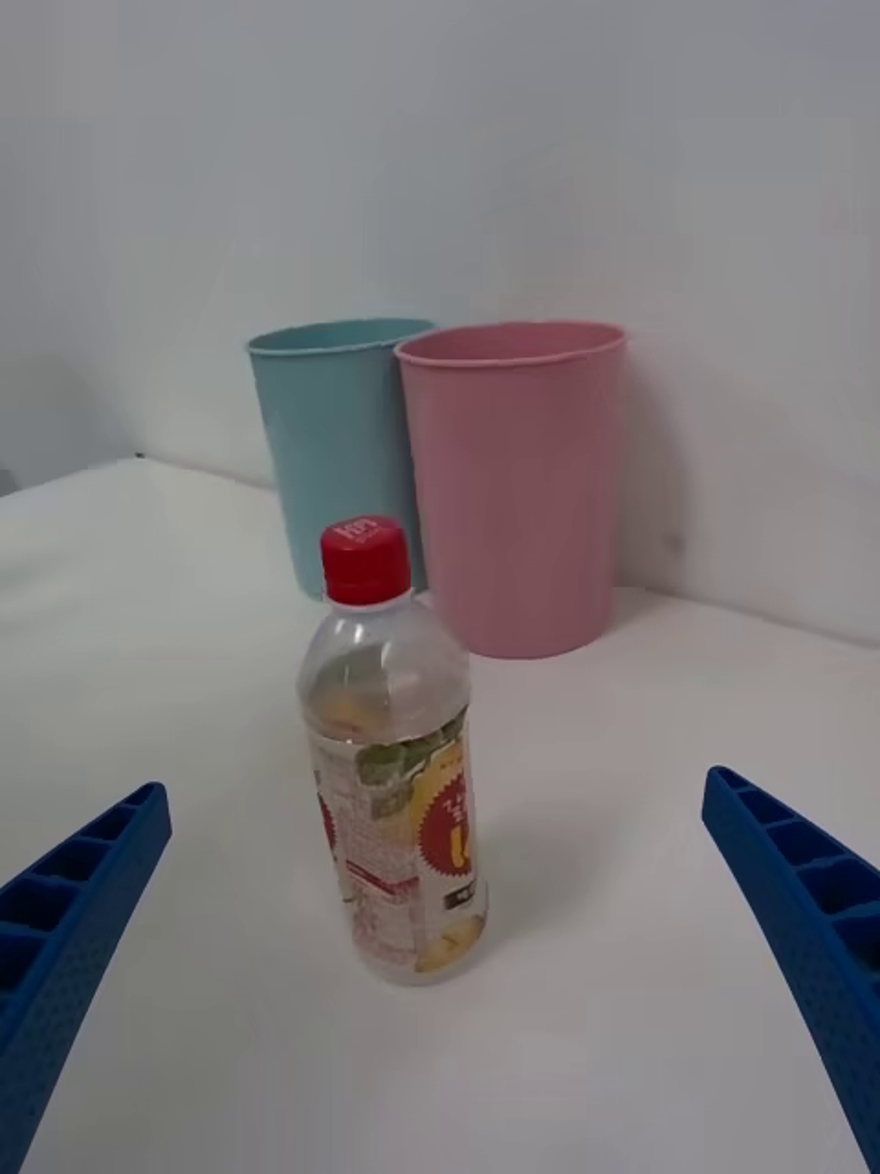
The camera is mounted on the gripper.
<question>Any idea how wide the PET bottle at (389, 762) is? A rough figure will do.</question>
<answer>roughly 6 centimetres</answer>
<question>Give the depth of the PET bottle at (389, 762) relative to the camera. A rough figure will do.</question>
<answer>roughly 26 centimetres</answer>
